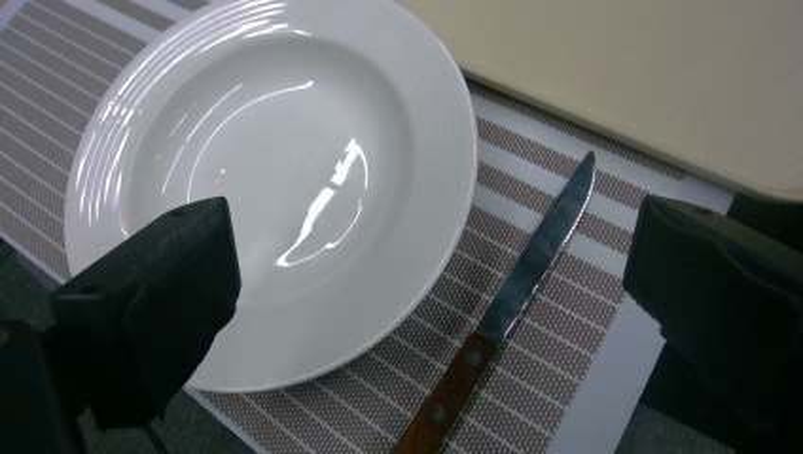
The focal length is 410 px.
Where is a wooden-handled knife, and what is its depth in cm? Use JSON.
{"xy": [512, 307], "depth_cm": 18.7}
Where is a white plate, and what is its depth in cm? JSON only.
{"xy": [264, 178], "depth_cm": 22.7}
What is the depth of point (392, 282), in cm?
17.6
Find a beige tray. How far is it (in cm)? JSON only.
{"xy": [642, 76], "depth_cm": 21.0}
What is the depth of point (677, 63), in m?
0.21
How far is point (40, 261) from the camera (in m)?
0.24
